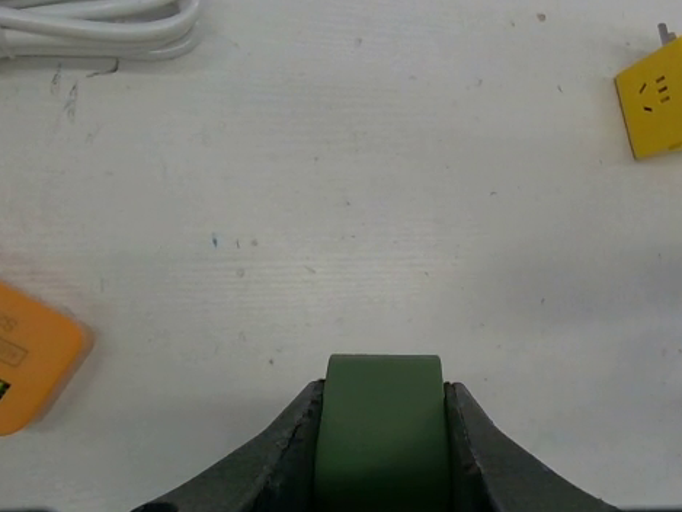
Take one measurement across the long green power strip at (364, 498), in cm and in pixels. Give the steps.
True span ≈ 2.6 cm
Endpoints: (317, 498), (448, 498)
Span in the image = 448 − 317 = 131 px
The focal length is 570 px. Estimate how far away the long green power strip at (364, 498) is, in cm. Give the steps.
Depth = focal length × true span ÷ span in the image = 570 × 2.6 ÷ 131 = 11.3 cm
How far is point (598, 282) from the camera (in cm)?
35.9
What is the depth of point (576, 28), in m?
0.370
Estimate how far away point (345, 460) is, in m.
0.114
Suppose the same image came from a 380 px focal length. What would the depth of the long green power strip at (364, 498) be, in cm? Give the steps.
Depth = focal length × true span ÷ span in the image = 380 × 2.6 ÷ 131 = 7.5 cm
